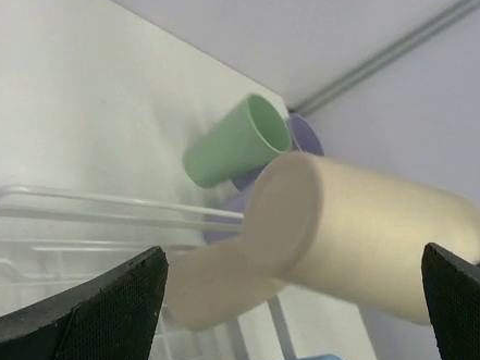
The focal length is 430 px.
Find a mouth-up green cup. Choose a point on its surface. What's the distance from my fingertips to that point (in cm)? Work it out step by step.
Where the fingertips would meet: pixel (290, 254), depth ≈ 14.9 cm
Mouth-up green cup: pixel (251, 134), depth ≈ 50.5 cm
Forward = object depth - fingertip depth = 50.5 - 14.9 = 35.6 cm
Right of the fingertips ≈ -5.0 cm
Down from the fingertips ≈ -9.7 cm
Distance = √(forward² + right² + down²) = √(35.6² + (-5.0)² + (-9.7)²) = 37.2 cm
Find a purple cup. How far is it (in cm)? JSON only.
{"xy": [297, 122], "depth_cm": 63.1}
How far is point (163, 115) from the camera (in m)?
0.579
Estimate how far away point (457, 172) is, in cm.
82.0
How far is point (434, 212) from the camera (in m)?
0.219
